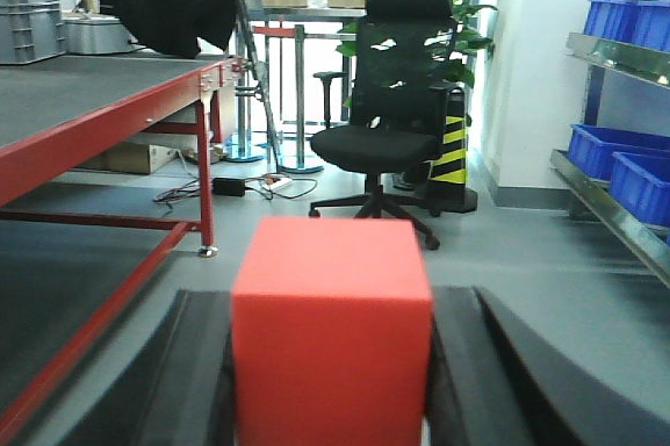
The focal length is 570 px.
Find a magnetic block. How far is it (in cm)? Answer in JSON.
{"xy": [332, 294], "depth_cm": 8.6}
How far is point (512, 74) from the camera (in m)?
2.751
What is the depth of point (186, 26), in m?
2.403
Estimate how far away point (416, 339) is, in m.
0.090
